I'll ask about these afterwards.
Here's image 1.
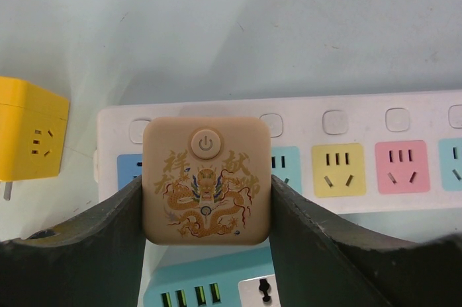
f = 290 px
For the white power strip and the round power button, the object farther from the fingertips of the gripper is the white power strip.
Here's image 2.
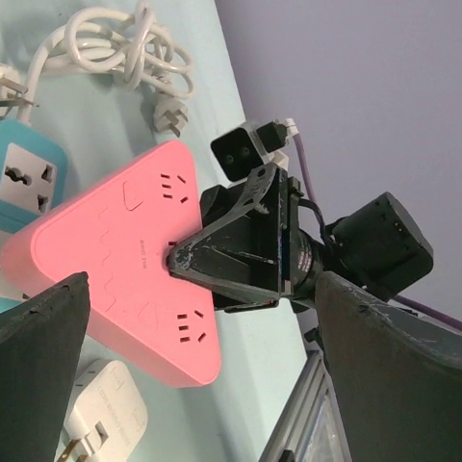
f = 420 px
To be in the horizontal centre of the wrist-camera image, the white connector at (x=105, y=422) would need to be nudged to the right.
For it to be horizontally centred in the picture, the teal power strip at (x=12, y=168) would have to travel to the right.
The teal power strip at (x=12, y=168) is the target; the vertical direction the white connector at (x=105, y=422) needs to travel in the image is up.
